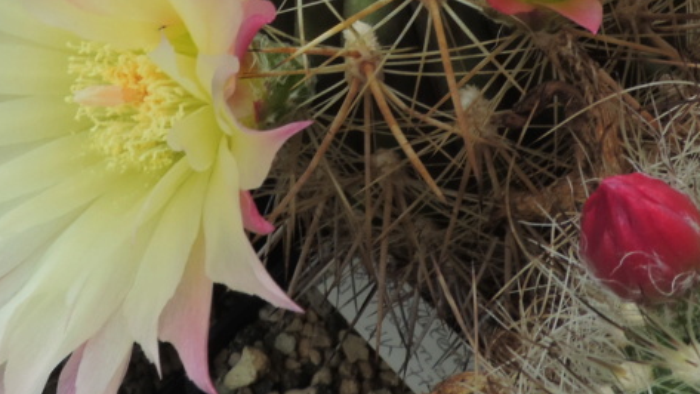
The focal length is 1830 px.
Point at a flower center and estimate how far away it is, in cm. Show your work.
Location: (128, 107)
Opposite edges: (82, 43), (167, 166)
Size in the image = √((167 − 82)² + (166 − 43)²) = 150 px
True size ≈ 1.5 cm
Depth = focal length × true size / size in the image = 1830 × 1.5 / 150 = 18.3 cm
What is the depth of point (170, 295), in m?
0.176
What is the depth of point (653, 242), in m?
0.176
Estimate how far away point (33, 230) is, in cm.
18.4
